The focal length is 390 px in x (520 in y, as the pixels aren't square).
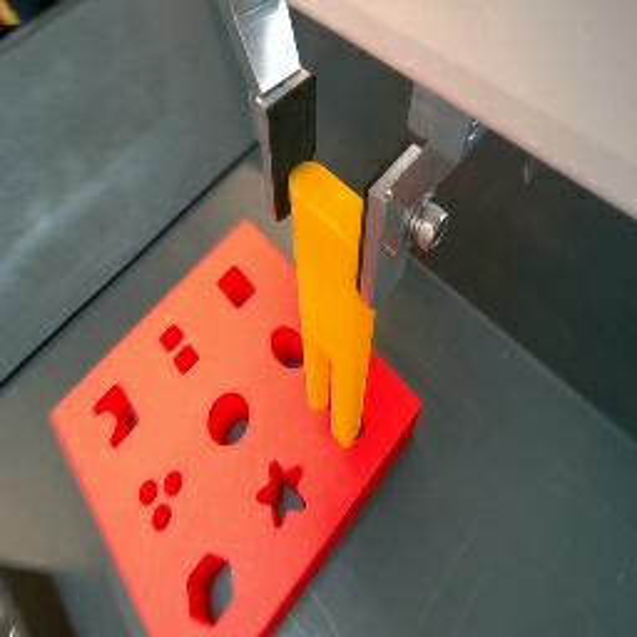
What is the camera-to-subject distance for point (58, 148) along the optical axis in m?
0.432

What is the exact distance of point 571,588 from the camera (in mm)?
295

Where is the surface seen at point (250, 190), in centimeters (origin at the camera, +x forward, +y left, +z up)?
(49.4, 7.8, 12.2)

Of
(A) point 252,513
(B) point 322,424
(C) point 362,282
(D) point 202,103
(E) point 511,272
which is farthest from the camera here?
(D) point 202,103

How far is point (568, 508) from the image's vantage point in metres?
0.317

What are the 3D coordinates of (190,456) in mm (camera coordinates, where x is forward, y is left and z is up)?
(314, 98, -84)

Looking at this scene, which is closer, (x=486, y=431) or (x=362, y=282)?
(x=362, y=282)

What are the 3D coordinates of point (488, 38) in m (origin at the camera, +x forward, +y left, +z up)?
(0.063, -0.029, 0.035)

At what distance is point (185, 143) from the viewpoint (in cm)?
48.5

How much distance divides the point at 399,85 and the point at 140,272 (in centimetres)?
32.3

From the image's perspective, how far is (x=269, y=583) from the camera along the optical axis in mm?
272

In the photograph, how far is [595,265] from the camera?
0.950ft

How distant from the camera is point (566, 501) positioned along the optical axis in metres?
0.320

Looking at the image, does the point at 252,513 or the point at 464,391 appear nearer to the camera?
the point at 252,513

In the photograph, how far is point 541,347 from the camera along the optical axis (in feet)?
1.184

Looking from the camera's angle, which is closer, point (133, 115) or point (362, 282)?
point (362, 282)

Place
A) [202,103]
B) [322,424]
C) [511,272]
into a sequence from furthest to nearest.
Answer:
1. [202,103]
2. [511,272]
3. [322,424]

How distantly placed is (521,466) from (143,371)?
34.0 centimetres

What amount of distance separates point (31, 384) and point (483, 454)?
46.0 centimetres

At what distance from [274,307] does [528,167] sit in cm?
22.5

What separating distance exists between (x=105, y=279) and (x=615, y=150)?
48.5 cm

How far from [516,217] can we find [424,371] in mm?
132

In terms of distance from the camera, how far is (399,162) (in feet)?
0.358
